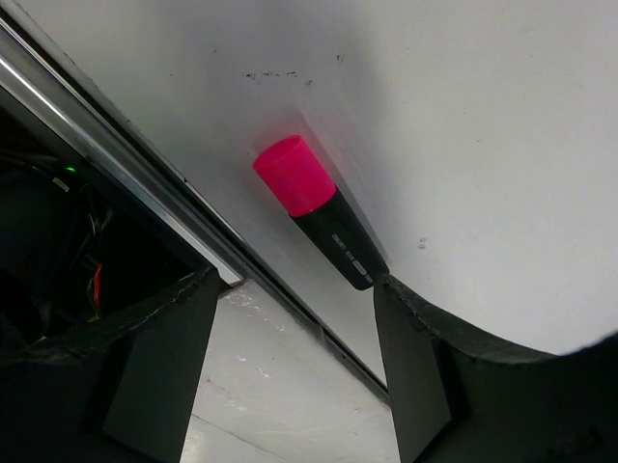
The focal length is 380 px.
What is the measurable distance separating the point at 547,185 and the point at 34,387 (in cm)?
22.8

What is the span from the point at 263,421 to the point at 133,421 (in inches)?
11.33

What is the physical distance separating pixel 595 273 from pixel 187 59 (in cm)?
27.8

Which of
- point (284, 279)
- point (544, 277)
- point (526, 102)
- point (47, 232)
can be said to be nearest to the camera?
point (47, 232)

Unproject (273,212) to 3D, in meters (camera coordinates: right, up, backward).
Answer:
(-0.018, 0.012, -0.198)

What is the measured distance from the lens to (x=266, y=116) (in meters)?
0.164

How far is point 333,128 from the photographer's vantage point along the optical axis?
0.171 meters

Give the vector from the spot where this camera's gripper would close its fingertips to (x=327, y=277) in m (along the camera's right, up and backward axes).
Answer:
(0.018, -0.009, -0.082)

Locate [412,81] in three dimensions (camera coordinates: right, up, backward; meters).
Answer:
(0.044, 0.065, -0.160)

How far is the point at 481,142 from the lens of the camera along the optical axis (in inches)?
7.13

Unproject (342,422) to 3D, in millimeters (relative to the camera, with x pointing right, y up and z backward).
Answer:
(31, -176, -352)

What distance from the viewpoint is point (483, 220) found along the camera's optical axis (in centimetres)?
21.3

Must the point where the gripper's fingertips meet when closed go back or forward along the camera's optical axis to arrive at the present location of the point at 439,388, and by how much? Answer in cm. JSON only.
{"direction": "back", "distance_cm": 7.8}

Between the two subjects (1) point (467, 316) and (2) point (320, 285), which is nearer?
(2) point (320, 285)

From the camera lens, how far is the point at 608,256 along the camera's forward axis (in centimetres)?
24.2

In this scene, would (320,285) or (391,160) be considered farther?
(320,285)

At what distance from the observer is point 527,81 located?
164 mm

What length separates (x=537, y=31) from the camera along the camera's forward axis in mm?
151

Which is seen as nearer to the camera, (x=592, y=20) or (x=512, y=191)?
(x=592, y=20)

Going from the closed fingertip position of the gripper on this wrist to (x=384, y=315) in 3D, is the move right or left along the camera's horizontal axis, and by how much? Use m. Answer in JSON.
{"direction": "right", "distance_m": 0.031}

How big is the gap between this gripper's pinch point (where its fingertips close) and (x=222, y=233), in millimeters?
72

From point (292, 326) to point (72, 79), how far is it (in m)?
0.182

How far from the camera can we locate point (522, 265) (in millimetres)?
240

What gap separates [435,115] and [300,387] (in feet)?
0.759

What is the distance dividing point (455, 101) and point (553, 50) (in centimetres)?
4.3

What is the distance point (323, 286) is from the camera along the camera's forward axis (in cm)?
23.7

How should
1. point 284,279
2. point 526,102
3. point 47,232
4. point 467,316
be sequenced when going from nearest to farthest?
point 47,232
point 526,102
point 284,279
point 467,316
